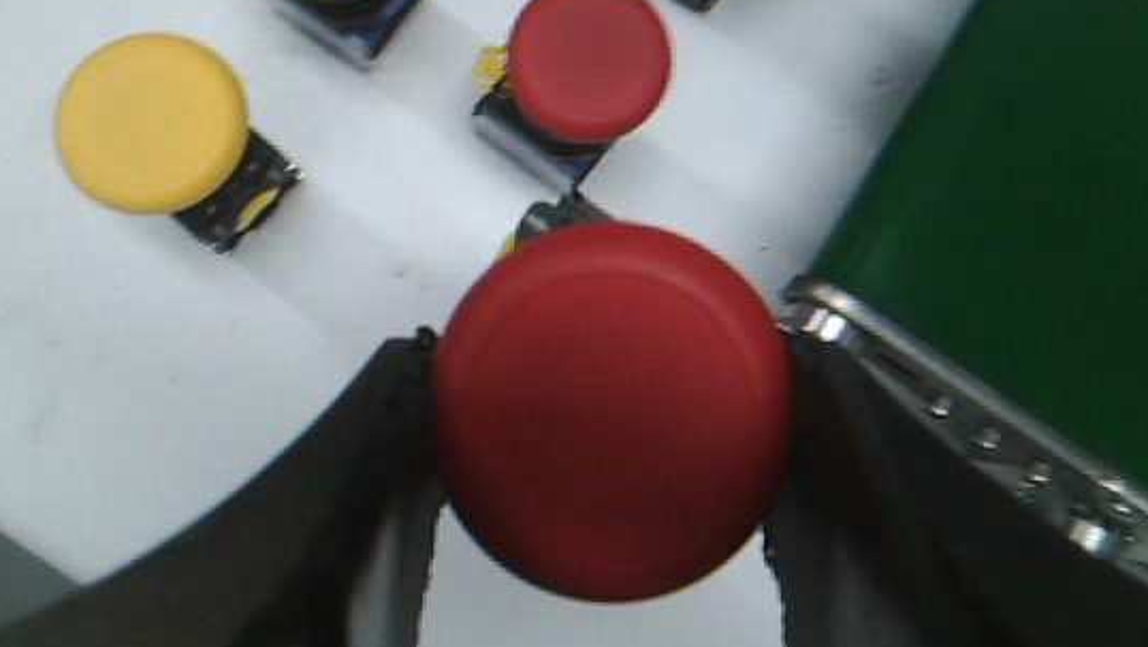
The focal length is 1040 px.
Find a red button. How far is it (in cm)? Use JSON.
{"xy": [615, 413], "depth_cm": 11.1}
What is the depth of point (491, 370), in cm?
11.1
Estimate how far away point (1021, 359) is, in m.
0.244
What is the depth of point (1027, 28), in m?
0.259
